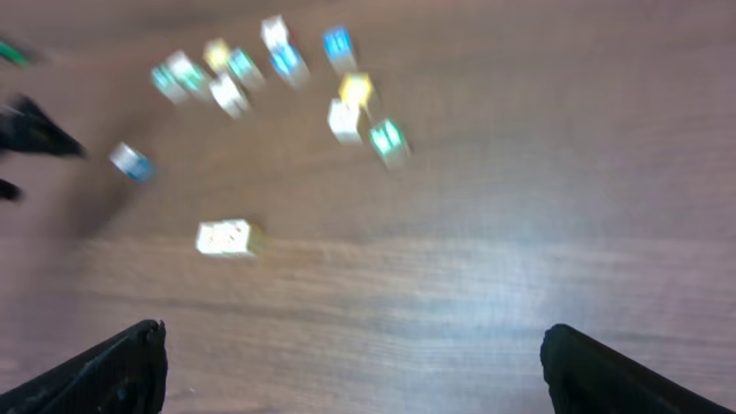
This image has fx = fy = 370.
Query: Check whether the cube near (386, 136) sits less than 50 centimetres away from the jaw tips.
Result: Yep
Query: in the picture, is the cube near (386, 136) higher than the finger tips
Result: Yep
